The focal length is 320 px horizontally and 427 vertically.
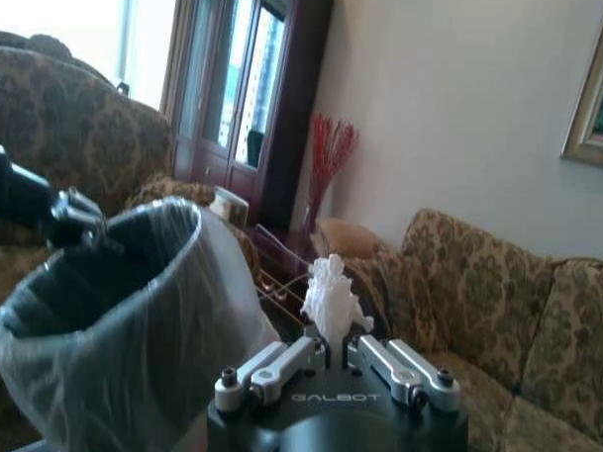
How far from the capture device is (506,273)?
1.64m

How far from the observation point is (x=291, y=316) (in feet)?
5.87

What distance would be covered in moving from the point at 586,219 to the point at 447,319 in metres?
0.85

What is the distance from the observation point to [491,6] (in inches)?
78.70

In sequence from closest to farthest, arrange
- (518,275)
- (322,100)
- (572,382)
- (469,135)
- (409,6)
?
(572,382)
(518,275)
(469,135)
(409,6)
(322,100)

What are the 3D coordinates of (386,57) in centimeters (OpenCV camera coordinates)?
(65.7, -96.9, 244.4)

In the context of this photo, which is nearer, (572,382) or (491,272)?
(572,382)

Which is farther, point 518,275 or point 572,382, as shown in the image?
point 518,275

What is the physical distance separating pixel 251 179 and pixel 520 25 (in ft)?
6.66

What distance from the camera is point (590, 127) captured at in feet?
5.49

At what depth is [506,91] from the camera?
1933mm

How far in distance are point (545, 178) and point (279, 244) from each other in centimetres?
162.2

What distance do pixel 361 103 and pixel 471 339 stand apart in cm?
155.4

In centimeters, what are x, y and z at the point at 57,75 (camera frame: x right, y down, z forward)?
(-100.5, -46.6, 134.4)

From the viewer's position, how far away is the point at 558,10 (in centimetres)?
178.4

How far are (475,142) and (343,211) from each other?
103.3cm

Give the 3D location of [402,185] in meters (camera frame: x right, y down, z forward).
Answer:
(0.742, -0.223, 2.328)

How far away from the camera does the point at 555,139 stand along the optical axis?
5.824 feet

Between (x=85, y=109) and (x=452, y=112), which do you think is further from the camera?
(x=452, y=112)

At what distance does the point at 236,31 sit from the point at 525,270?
8.797 feet

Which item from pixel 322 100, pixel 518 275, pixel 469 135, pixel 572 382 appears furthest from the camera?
pixel 322 100

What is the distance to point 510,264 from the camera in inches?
64.29

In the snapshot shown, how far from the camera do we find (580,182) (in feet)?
5.58
